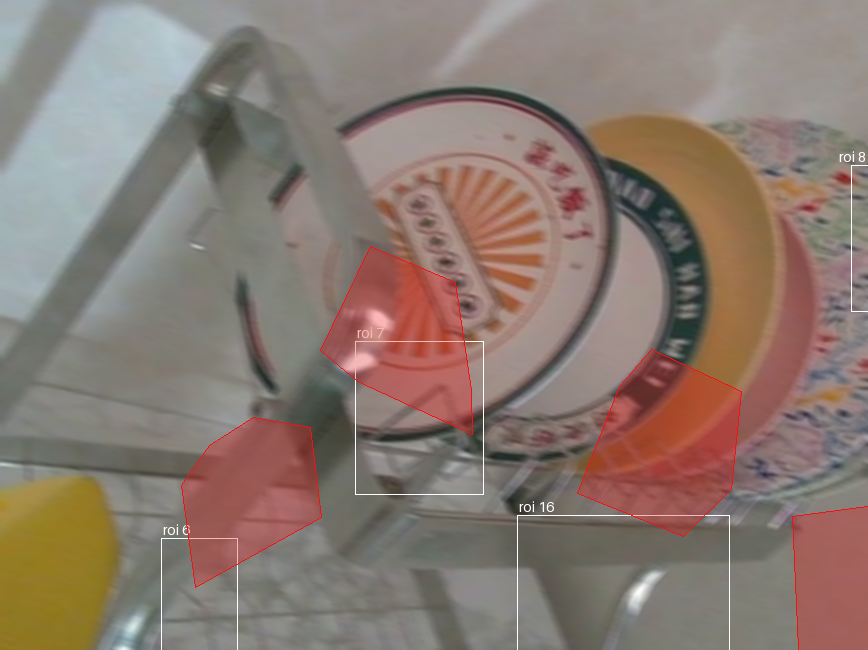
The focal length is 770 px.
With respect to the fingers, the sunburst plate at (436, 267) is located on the left.
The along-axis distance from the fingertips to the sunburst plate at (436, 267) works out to 23.9 centimetres.
